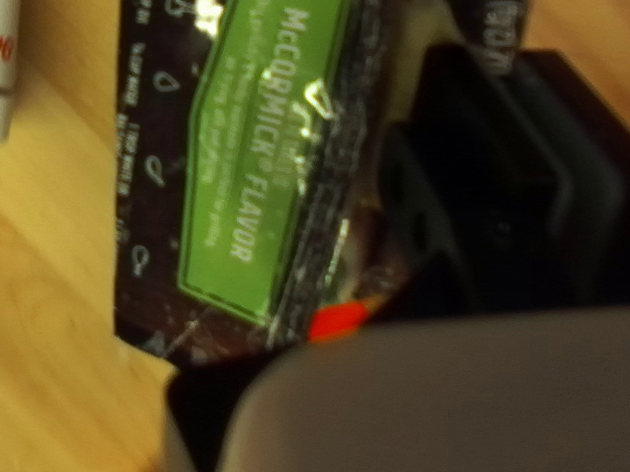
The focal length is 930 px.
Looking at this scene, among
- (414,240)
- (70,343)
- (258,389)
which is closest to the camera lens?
(258,389)

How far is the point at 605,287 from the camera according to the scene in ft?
0.412

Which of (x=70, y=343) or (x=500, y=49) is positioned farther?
(x=70, y=343)

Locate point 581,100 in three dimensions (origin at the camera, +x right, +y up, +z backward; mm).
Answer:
(37, 20, -145)

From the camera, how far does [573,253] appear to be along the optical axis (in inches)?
5.06

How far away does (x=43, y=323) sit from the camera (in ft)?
0.874

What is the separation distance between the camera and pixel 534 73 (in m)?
0.150

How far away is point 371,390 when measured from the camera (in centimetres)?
7.7

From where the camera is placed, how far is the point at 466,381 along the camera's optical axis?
79 millimetres

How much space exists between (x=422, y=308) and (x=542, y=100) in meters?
0.045

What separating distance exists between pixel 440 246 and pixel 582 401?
0.157 feet

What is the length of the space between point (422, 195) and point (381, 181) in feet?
0.060

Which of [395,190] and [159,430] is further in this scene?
[159,430]

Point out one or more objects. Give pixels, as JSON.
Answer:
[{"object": "black packet", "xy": [265, 125]}]

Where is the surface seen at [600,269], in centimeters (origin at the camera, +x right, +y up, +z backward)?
(3.4, -0.4, -12.6)

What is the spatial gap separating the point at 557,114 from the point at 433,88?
2.0cm

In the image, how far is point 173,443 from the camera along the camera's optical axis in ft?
0.323

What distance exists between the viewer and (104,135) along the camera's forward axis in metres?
0.258
